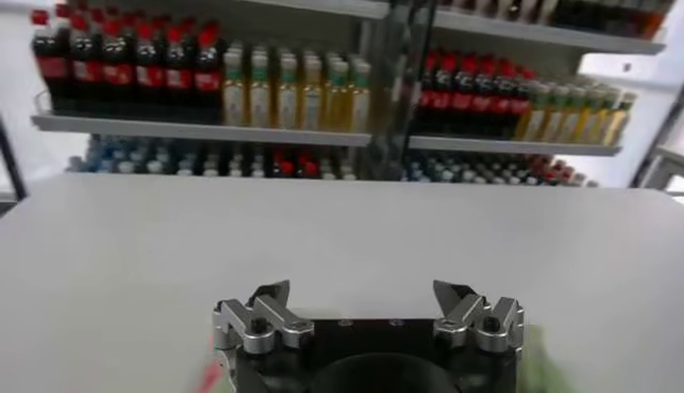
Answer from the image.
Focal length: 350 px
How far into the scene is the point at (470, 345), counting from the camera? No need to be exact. The depth of the point at (470, 345) is 17 cm.
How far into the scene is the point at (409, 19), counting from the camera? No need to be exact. The depth of the point at (409, 19) is 83 cm.
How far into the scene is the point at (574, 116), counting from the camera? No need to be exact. The depth of the point at (574, 116) is 115 cm.
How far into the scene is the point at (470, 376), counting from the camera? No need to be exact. The depth of the point at (470, 376) is 15 cm.
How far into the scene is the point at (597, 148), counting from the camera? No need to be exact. The depth of the point at (597, 148) is 121 cm.
